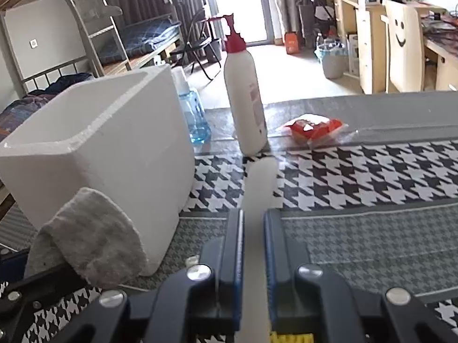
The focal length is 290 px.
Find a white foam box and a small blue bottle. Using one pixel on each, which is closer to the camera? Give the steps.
White foam box: at (110, 135), depth ≈ 20.9 cm
Small blue bottle: at (191, 105), depth ≈ 43.4 cm
Depths: 20.9 < 43.4
Closer: white foam box
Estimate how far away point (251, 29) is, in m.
3.74
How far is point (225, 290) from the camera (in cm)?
7.2
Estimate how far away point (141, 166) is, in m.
0.25
